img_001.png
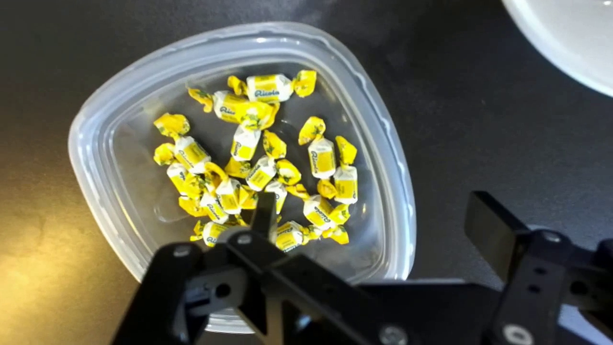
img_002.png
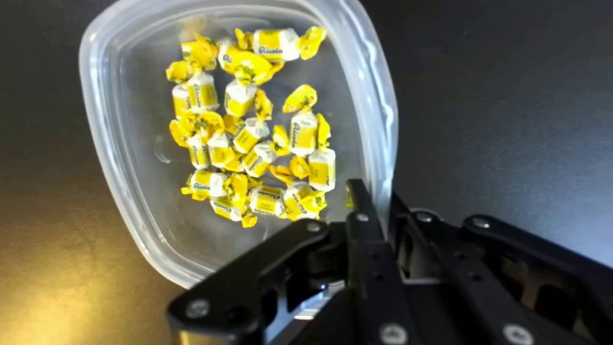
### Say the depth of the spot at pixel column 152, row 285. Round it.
~13 in.

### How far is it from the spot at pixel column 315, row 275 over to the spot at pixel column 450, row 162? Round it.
~7 in.

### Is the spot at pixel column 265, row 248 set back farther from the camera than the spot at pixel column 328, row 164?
No.

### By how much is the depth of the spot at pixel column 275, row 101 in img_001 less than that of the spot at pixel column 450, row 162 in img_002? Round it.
3 in.

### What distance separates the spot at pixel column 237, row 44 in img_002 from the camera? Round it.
~8 in.

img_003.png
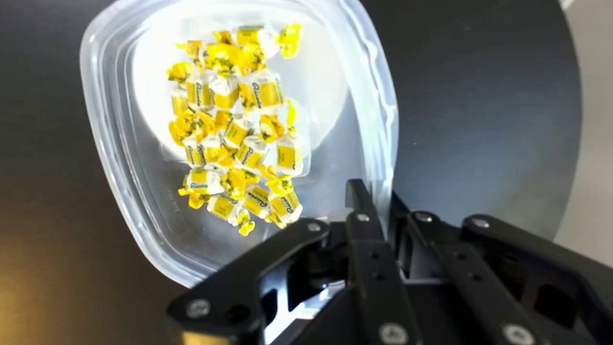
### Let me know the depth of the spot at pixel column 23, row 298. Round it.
~13 in.

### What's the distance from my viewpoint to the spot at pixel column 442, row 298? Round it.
~4 in.

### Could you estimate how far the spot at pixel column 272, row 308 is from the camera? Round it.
~4 in.

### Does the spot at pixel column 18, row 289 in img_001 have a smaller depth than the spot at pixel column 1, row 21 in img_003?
No.

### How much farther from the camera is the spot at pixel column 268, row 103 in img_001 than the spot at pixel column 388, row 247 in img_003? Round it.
4 in.

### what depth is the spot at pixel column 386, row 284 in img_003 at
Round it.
~3 in.

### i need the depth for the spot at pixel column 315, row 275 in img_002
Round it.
~5 in.

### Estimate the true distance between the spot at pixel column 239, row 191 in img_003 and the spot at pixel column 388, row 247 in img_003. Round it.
~5 in.

